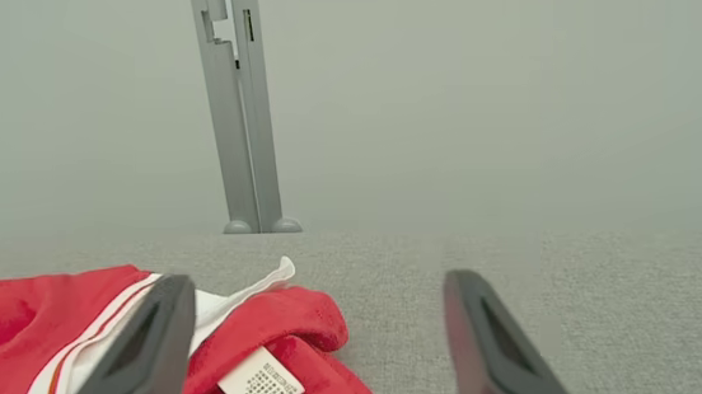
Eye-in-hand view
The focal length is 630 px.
the spot at pixel column 452, row 101 z distance from camera: 74.1 cm.
the spot at pixel column 658, row 160 z distance from camera: 74.6 cm.
the spot at pixel column 164, row 116 camera range: 78.1 cm.
